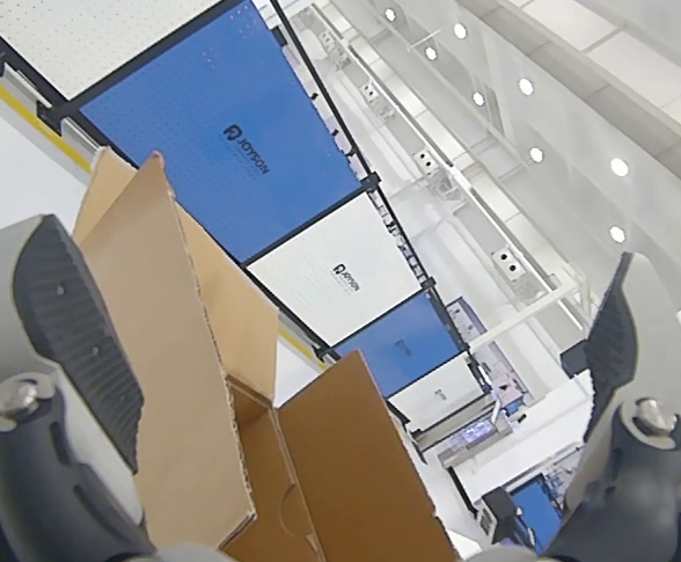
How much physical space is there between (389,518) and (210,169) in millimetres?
2678

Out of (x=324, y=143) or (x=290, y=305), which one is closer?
(x=324, y=143)

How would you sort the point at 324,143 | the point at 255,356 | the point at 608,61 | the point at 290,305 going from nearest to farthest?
the point at 255,356 → the point at 324,143 → the point at 290,305 → the point at 608,61

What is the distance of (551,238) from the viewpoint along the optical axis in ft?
22.59

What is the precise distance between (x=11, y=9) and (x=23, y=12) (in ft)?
0.15

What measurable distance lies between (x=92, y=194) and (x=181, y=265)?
0.19 m

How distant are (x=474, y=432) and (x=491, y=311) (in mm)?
1446

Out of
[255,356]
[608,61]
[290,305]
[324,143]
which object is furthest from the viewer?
[608,61]

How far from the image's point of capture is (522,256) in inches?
270.93

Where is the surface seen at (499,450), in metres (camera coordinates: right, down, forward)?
(1.753, 1.860, 6.218)

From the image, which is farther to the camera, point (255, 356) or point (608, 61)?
point (608, 61)

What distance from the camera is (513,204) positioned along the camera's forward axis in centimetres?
709.5

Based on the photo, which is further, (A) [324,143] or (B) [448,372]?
(B) [448,372]

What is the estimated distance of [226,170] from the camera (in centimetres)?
299.0

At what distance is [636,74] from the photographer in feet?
16.77

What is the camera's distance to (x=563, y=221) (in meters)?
6.88

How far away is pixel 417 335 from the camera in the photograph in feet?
15.74

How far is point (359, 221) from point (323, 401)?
10.284 feet

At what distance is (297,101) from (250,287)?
2405 mm

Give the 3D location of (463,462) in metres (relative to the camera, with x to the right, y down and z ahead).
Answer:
(1.401, 2.061, 6.427)

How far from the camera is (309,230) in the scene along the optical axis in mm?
3556

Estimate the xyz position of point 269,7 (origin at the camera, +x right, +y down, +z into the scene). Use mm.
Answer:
(-326, -1251, 2432)

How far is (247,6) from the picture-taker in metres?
2.38
